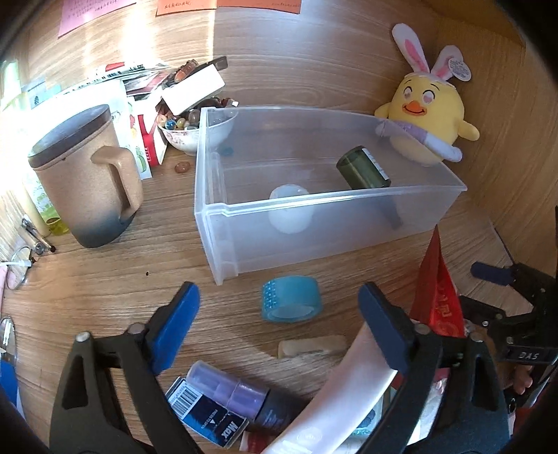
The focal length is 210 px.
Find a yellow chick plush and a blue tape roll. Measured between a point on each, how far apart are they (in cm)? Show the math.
Yellow chick plush: at (427, 106), depth ≈ 24.6 cm
Blue tape roll: at (289, 298), depth ≈ 11.7 cm
Difference across the image ≈ 33.4 cm
Depth difference = 24.6 - 11.7 = 12.9 cm
Straight-line distance = √(difference across the image² + depth difference²) = √(33.4² + 12.9²) = 35.8 cm
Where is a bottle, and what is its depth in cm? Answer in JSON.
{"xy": [272, 409], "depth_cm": 8.1}
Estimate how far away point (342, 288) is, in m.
0.163
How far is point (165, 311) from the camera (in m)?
0.076
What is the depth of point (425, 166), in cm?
21.4
